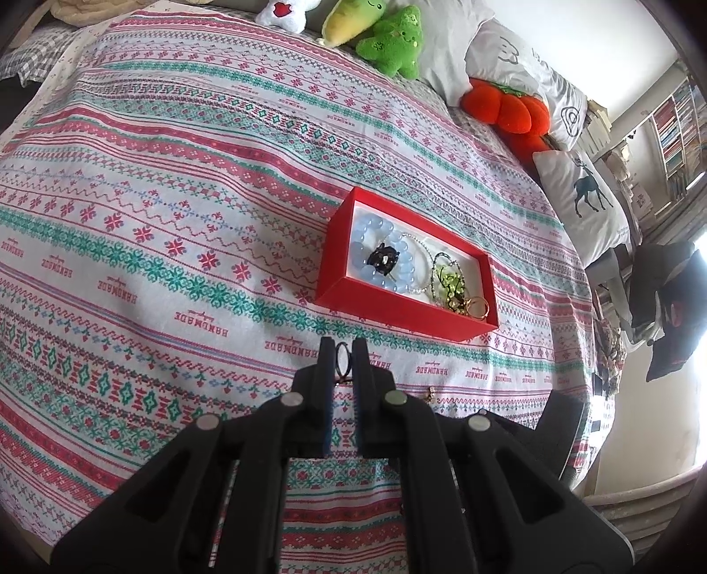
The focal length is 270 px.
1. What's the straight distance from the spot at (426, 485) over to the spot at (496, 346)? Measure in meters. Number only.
0.314
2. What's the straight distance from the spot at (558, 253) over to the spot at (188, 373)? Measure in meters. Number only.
0.634
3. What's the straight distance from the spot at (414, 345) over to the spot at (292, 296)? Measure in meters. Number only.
0.121
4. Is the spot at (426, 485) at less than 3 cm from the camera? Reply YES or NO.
NO
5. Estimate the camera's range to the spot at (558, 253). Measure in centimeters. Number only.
43.5
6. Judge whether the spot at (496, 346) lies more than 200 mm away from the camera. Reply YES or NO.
YES
